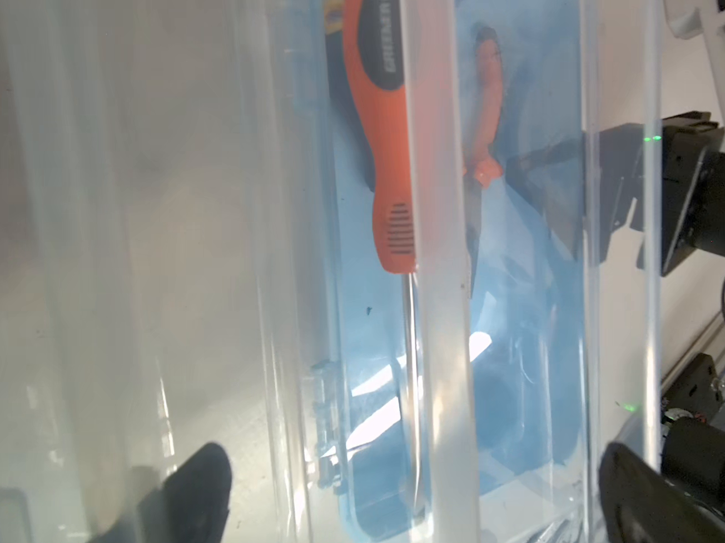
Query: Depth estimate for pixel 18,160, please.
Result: About 182 millimetres
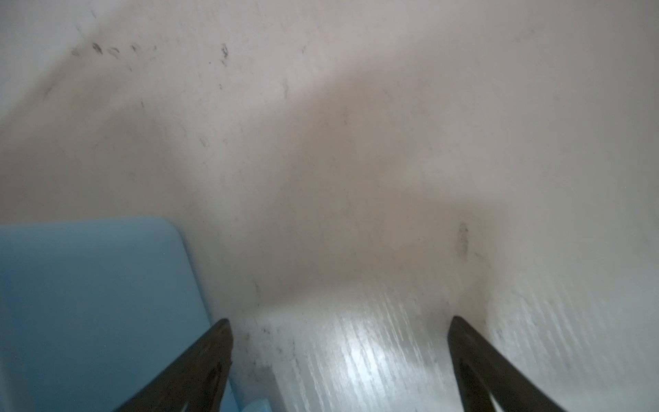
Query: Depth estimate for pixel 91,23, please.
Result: About 137 millimetres
